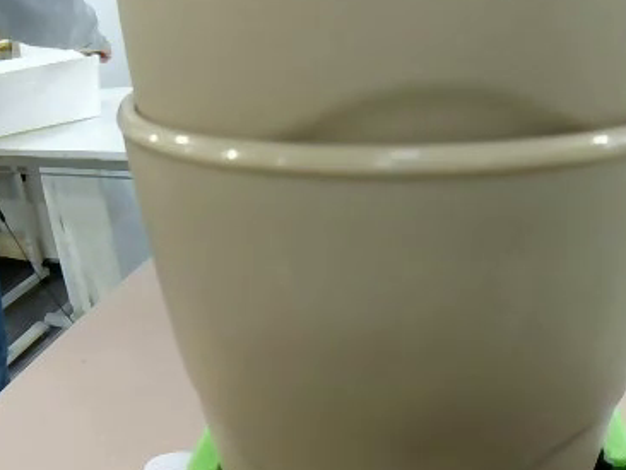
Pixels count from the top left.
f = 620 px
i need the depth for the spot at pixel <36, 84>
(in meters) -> 1.301 m
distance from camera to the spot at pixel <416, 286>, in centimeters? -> 6.3 cm
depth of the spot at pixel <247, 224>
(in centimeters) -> 6.4 cm
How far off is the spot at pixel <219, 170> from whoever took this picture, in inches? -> 2.4 in
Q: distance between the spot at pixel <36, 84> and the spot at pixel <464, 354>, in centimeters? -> 144.1 cm
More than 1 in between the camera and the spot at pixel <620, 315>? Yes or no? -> Yes
